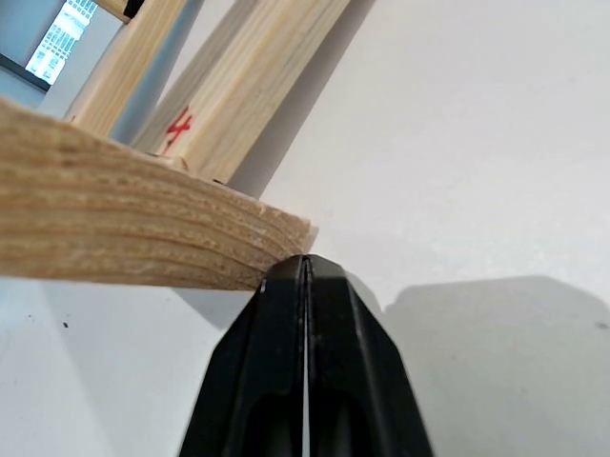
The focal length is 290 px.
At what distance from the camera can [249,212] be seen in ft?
0.289

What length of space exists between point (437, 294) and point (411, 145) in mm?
50

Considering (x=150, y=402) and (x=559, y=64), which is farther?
(x=150, y=402)

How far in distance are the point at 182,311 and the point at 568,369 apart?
0.425 feet

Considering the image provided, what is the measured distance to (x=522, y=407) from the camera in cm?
6.5

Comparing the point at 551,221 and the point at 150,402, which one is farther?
the point at 150,402

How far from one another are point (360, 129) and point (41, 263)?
0.102 m

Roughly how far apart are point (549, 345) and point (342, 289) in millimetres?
48

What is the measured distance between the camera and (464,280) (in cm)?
7.8

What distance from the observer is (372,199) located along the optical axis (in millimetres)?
98

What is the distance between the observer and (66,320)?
0.618 feet

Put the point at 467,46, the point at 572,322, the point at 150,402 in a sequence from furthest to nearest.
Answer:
the point at 150,402
the point at 467,46
the point at 572,322

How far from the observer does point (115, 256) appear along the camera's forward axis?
0.070m

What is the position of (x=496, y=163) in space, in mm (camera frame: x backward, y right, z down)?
(-82, 54, -23)

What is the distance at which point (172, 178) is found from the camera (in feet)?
0.240

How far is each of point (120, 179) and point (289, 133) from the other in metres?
0.076

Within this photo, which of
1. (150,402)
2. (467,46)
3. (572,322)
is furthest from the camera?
(150,402)

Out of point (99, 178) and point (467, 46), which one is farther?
point (467, 46)

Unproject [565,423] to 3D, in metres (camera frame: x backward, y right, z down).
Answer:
(-0.060, 0.055, 0.038)

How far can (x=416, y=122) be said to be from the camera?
9.8 cm

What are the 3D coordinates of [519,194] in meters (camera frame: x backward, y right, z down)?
(-0.077, 0.057, -0.014)

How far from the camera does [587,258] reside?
6.6 cm

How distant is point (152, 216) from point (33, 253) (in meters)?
0.024
